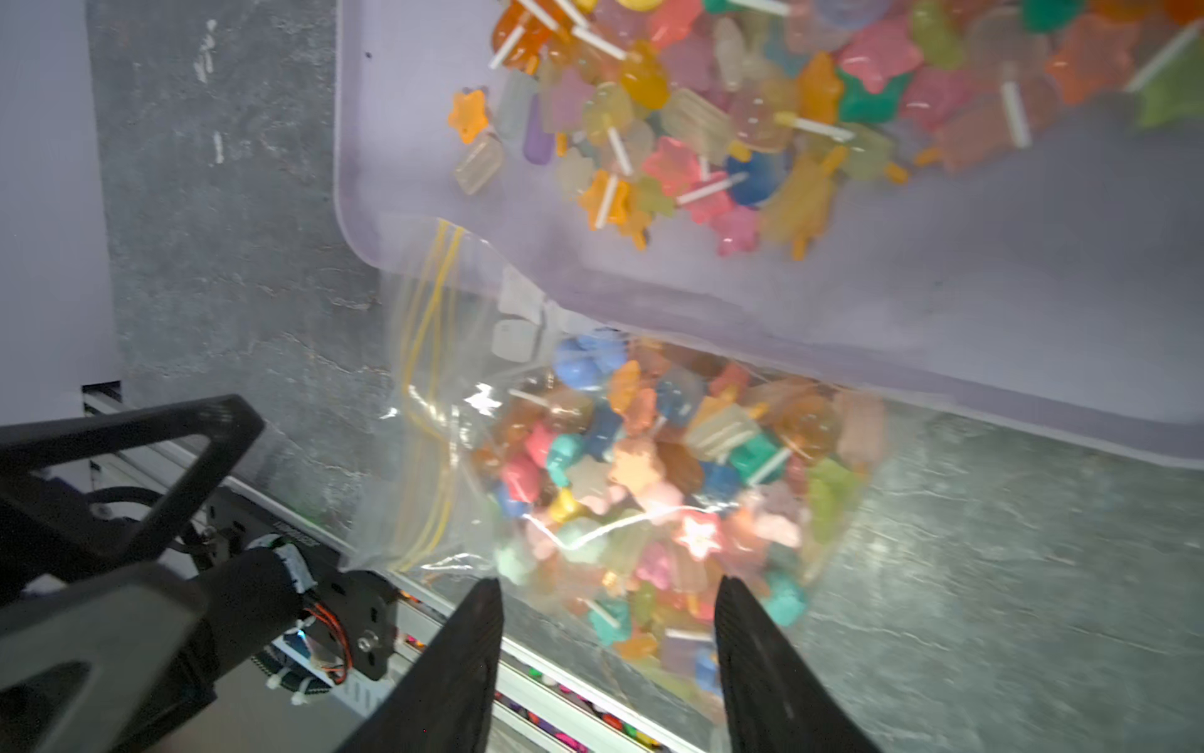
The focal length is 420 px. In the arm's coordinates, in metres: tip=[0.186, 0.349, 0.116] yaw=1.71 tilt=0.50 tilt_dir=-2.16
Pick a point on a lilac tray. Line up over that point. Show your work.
Lilac tray: at (1001, 293)
Where the gripper would land: (685, 470)
Gap right in the image ≈ 0.101 m
Gap up in the image ≈ 0.067 m
Image right, in the arm's axes = (cos(yaw), sin(yaw)) = (cos(1.71), sin(1.71)) = (-0.139, 0.990)
Image up, in the arm's axes = (-sin(yaw), cos(yaw)) = (-0.990, -0.139)
Move = gap right · image right + gap up · image up = 0.101 · (-0.139, 0.990) + 0.067 · (-0.990, -0.139) = (-0.080, 0.091) m
Goal = tip + move = (0.186, 0.349) + (-0.080, 0.091) = (0.106, 0.440) m
Distance to move = √((-0.080)² + 0.091²) = 0.121 m
Lined up to begin with (within 0.02 m)? 0.121 ≥ 0.02, so no
